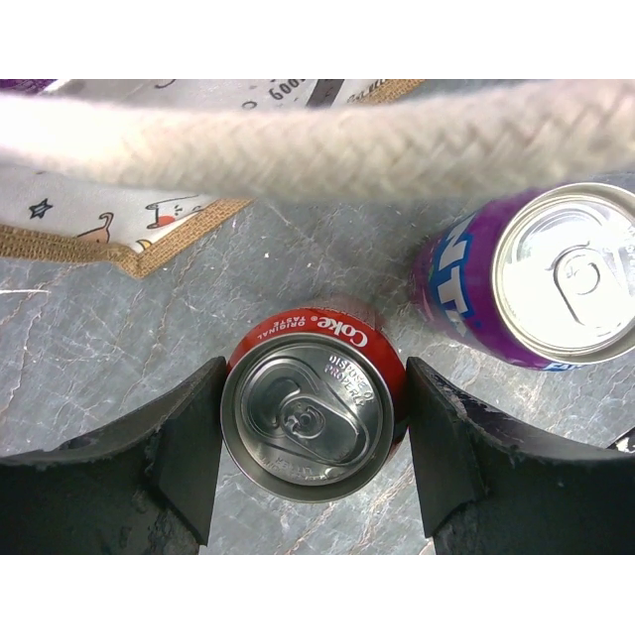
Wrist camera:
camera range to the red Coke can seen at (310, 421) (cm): 11.6
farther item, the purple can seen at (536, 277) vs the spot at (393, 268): spot at (393, 268)
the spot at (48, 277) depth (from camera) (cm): 23.7
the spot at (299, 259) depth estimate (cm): 23.0
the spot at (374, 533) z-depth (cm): 23.6
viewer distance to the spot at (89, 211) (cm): 16.7
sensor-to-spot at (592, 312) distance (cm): 11.5
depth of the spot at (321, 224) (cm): 22.9
